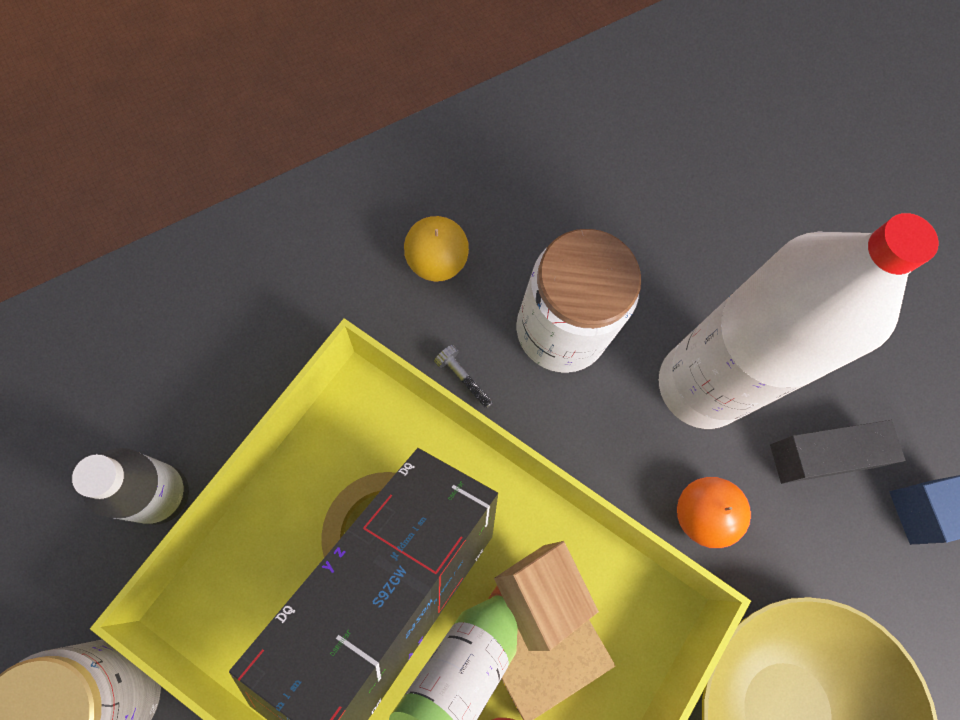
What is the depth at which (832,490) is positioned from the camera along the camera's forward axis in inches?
26.00

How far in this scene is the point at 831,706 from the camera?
1.974ft

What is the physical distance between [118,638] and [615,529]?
401mm

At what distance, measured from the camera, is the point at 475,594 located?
2.004ft

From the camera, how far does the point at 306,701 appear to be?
1.407 feet

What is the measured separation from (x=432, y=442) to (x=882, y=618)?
0.431 meters

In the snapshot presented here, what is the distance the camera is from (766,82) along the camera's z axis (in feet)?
2.595

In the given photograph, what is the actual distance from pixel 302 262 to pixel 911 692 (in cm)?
64.8

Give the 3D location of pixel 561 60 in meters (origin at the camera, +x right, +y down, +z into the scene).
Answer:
(0.090, -0.332, 0.782)

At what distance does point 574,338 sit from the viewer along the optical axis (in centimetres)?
57.7

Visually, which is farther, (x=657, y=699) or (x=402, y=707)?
(x=657, y=699)

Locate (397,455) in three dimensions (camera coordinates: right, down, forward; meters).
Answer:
(-0.075, 0.087, 0.641)

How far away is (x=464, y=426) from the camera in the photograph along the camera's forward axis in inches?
25.32

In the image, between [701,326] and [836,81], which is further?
[836,81]

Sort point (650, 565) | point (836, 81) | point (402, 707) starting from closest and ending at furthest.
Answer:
point (402, 707) < point (650, 565) < point (836, 81)

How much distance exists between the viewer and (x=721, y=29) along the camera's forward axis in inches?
31.82

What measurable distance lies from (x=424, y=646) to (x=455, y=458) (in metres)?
0.161

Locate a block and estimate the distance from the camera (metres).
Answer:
[930, 510], 0.614 metres
